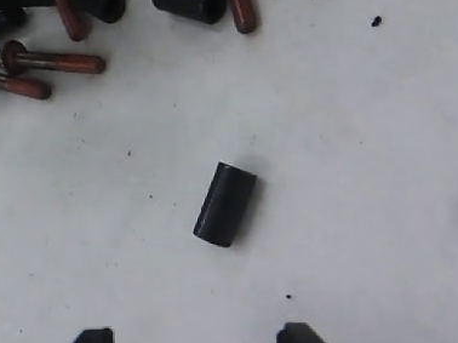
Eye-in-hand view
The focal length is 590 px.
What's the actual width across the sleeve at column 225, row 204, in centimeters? Approximately 1.9 cm
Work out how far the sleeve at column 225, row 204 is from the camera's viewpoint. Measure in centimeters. Approximately 25.4 cm
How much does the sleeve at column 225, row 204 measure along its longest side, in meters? Approximately 0.034 m
